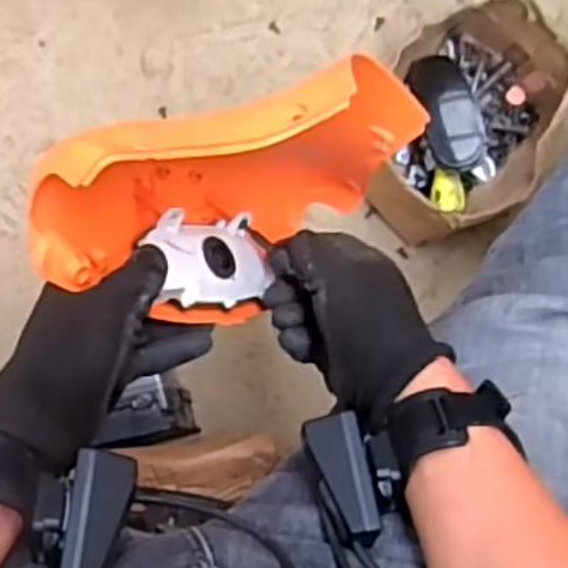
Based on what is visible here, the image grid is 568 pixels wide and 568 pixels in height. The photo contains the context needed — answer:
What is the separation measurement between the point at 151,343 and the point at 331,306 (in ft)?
0.35

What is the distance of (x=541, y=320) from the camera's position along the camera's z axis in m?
0.55

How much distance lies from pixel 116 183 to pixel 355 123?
0.15 m

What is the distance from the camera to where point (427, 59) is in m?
0.87

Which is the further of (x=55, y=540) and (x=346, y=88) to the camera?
(x=346, y=88)

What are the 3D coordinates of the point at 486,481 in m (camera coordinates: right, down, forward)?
(0.096, 0.096, 0.406)

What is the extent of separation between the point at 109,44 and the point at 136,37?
0.094ft

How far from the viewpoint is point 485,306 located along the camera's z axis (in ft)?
1.80

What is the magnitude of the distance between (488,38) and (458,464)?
58.0 cm

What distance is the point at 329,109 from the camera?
420 millimetres

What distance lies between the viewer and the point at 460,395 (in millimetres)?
441

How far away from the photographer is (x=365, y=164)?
1.838ft

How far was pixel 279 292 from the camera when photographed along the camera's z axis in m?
0.55

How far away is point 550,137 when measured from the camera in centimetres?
81.5

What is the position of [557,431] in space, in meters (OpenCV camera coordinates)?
(0.155, 0.087, 0.495)

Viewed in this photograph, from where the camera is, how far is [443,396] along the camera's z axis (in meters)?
0.44

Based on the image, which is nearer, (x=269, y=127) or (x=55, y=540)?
(x=55, y=540)

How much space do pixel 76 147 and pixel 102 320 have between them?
0.08 m

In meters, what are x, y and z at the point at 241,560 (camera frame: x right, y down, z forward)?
(-0.022, 0.141, 0.406)

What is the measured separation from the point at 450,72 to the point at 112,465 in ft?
2.01
